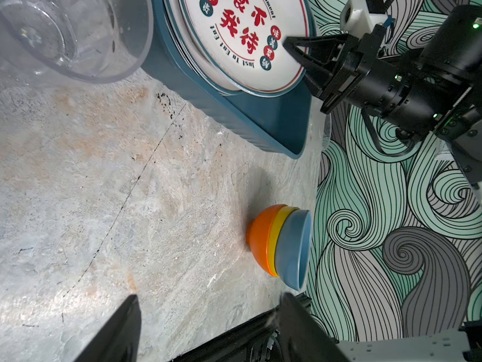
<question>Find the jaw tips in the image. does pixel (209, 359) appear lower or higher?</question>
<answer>lower</answer>
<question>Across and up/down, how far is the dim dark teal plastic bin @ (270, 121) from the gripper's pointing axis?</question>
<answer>right by 4.8 inches and down by 1.8 inches</answer>
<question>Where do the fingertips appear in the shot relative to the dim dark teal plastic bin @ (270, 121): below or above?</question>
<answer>below</answer>
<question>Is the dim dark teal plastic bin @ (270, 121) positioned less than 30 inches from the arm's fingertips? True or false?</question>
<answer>true</answer>
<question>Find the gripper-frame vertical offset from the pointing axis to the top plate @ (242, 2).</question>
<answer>up by 4.9 inches</answer>
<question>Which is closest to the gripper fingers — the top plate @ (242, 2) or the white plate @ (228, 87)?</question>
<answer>the white plate</answer>
